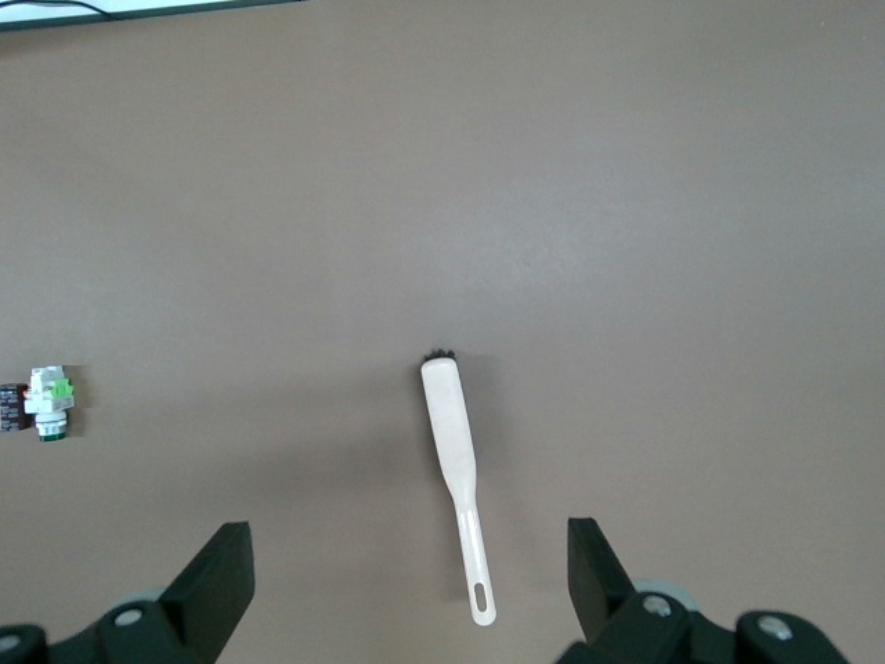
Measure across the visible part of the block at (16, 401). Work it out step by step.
Actual span ~ 5.5 cm
Edge pixels: (16, 383), (16, 430)
Span in the image = 430 - 383 = 47 px
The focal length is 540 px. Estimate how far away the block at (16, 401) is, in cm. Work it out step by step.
Distance = focal length * actual span / span in the image = 540 * 5.5 / 47 = 63.2 cm
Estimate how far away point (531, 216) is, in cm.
59.2
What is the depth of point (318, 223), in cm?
59.6
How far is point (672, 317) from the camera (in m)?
0.598
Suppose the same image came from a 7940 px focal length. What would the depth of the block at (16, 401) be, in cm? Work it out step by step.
Distance = focal length * actual span / span in the image = 7940 * 5.5 / 47 = 929.1 cm
